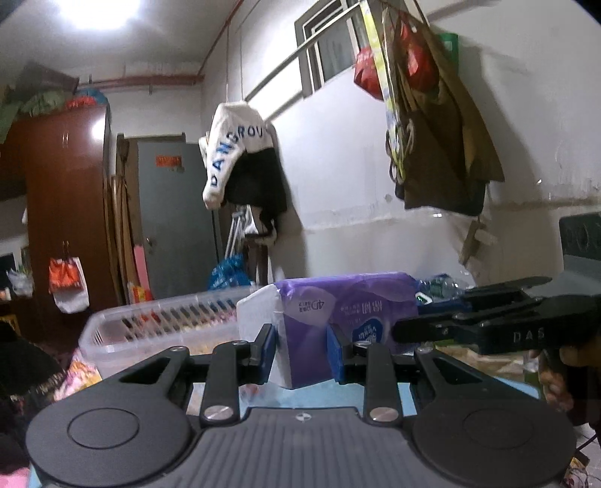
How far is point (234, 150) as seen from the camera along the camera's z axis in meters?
1.270

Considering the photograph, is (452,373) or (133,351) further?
(133,351)

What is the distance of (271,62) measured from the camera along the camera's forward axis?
1.478 m

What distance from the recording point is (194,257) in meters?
2.702

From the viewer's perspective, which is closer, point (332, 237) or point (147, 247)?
point (332, 237)

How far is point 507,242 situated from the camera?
637 mm

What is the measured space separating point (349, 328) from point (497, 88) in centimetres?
86.9

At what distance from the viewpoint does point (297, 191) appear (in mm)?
1459

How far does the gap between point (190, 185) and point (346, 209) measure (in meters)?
2.055

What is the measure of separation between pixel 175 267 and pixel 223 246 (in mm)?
544

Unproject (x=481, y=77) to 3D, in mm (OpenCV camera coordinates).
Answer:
(545, -574, 567)

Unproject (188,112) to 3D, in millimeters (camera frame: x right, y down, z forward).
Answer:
(-1318, -1821, 2724)

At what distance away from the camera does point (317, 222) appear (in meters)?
1.359

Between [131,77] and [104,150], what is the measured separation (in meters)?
1.125

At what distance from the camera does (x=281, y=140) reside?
150.4 cm

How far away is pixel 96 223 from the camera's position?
73.80 inches

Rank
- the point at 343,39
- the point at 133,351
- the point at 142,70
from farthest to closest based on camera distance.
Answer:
the point at 142,70, the point at 343,39, the point at 133,351
